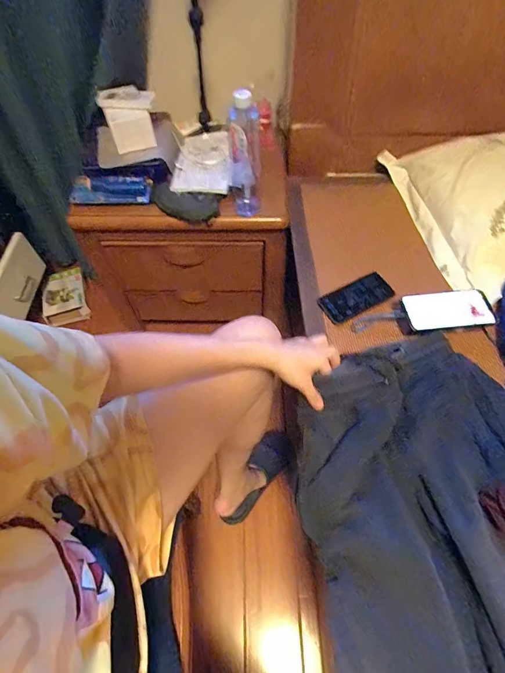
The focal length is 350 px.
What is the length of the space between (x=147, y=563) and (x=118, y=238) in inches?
27.50

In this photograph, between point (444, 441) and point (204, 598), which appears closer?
point (444, 441)

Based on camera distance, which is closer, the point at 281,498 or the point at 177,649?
the point at 177,649

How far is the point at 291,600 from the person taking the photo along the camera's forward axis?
0.799 m

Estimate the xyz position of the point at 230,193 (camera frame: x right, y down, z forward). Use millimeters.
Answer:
(-50, -329, 797)

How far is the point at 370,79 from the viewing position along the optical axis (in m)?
0.835

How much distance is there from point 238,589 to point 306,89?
3.974ft

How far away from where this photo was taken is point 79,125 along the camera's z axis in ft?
2.737

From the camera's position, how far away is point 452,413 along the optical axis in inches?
22.14

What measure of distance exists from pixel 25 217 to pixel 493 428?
4.383ft

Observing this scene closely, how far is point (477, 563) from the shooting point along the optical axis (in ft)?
1.529

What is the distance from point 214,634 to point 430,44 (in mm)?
1423

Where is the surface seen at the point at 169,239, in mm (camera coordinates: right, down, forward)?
(-203, -238, 850)

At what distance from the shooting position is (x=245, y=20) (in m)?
0.987

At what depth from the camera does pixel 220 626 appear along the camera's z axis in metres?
0.789

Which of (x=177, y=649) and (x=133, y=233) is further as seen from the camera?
(x=133, y=233)

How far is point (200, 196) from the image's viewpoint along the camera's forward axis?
0.792m

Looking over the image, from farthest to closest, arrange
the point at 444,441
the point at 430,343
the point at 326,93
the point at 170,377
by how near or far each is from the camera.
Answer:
the point at 326,93 → the point at 430,343 → the point at 444,441 → the point at 170,377

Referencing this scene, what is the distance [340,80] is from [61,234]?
3.201 ft

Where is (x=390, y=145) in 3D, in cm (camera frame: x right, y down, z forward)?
(37.0, -51.0, 92.8)

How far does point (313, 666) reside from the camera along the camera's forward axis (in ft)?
2.319

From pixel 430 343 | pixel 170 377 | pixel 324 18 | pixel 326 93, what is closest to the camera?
pixel 170 377

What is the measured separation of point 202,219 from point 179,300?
309 mm
